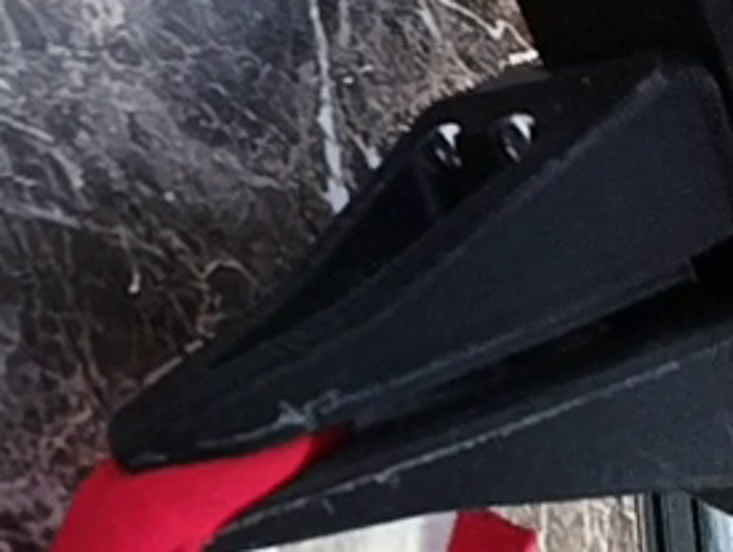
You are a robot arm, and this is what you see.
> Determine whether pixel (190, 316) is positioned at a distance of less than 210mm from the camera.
yep
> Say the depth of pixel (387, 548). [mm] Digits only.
136
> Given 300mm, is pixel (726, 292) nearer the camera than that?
yep
